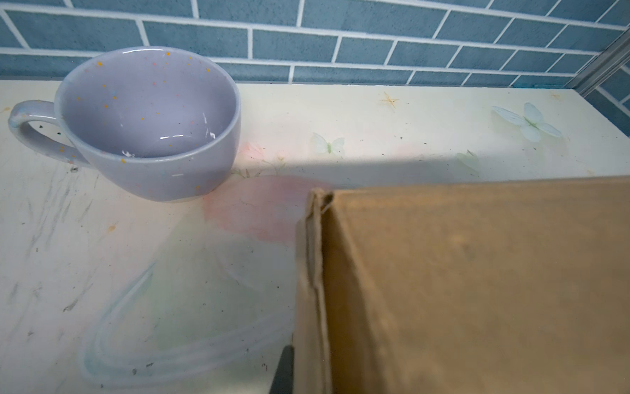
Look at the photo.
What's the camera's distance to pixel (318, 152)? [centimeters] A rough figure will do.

29 centimeters.

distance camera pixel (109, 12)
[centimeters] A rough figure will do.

26 centimeters.

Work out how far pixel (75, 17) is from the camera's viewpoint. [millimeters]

259 millimeters.

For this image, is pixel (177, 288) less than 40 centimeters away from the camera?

Yes.

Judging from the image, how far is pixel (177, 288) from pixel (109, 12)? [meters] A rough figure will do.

0.30 meters.

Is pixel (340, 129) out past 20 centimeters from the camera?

Yes.

